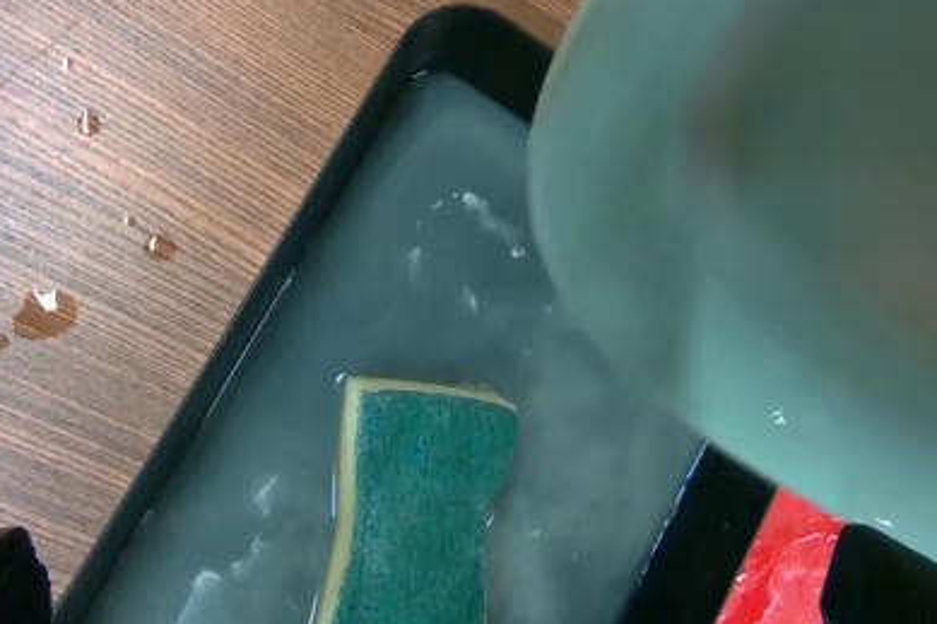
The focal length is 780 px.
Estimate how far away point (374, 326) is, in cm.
27.7
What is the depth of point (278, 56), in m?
0.278
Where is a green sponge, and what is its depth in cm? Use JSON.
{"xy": [427, 437], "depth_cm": 24.9}
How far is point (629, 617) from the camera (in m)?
0.289
